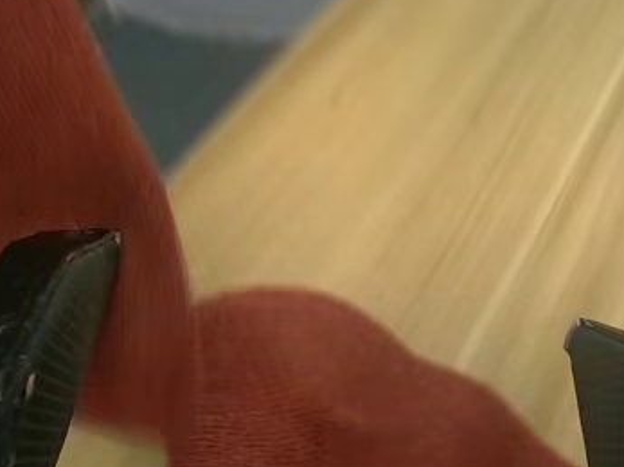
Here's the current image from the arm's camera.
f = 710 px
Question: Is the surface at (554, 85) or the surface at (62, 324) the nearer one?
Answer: The surface at (62, 324)

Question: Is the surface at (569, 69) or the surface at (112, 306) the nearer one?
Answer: The surface at (112, 306)

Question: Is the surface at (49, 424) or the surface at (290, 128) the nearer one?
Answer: The surface at (49, 424)

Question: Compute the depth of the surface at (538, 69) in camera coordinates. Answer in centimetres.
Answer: Roughly 28.4 cm

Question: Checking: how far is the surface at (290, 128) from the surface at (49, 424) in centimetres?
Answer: Roughly 21.6 cm

